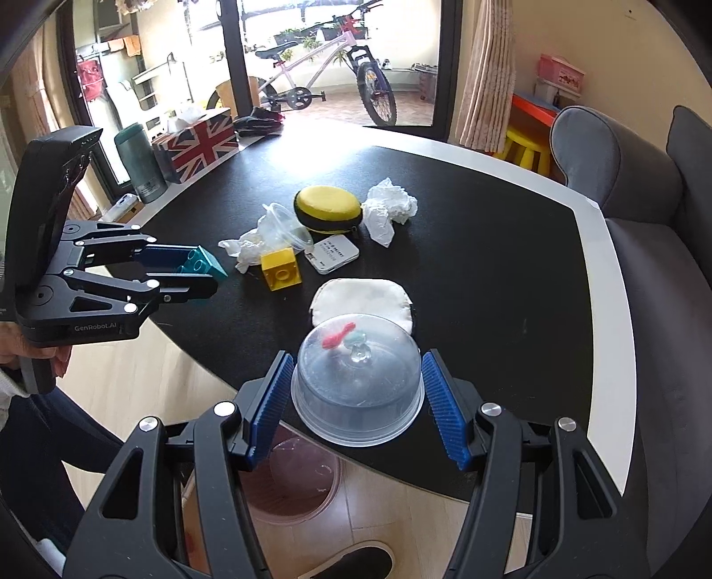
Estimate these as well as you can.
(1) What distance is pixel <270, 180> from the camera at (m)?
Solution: roughly 0.391 m
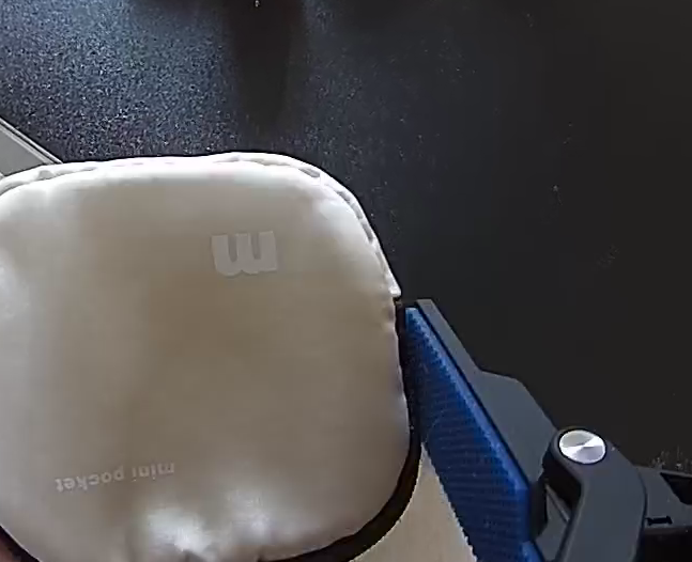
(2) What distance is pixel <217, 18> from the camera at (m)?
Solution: roughly 0.222 m
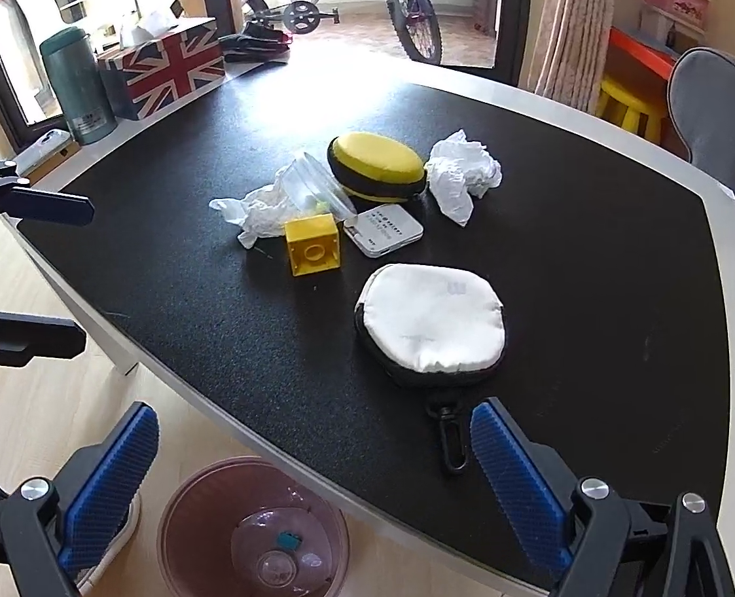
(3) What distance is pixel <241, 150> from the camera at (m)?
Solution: roughly 0.358 m
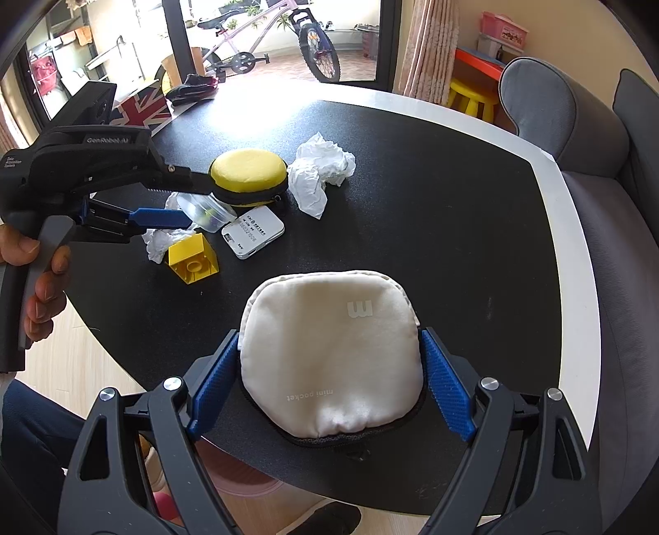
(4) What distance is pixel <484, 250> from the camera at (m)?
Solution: roughly 0.198 m
